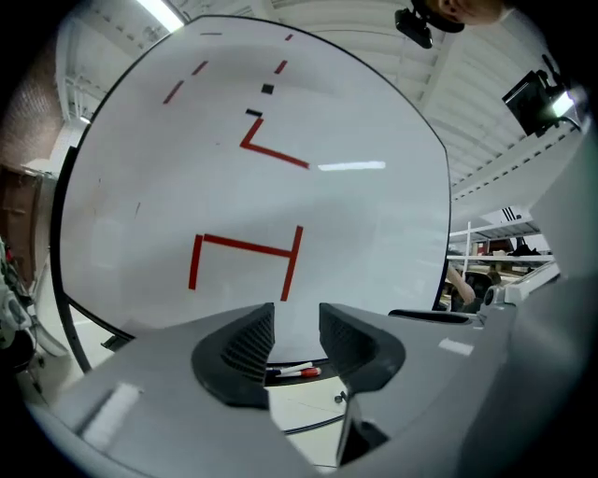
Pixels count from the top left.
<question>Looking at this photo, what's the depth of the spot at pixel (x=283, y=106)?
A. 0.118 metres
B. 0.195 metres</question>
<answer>B. 0.195 metres</answer>
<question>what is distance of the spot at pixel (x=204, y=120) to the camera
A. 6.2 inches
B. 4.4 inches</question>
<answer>A. 6.2 inches</answer>
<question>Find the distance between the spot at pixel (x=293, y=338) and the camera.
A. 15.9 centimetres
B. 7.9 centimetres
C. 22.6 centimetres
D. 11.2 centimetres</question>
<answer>C. 22.6 centimetres</answer>
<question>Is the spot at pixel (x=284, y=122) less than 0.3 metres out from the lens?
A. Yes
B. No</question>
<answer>A. Yes</answer>
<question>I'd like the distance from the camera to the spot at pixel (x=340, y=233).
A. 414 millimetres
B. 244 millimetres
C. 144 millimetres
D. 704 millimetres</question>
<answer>B. 244 millimetres</answer>
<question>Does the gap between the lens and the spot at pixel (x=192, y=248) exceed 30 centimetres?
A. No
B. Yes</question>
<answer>A. No</answer>
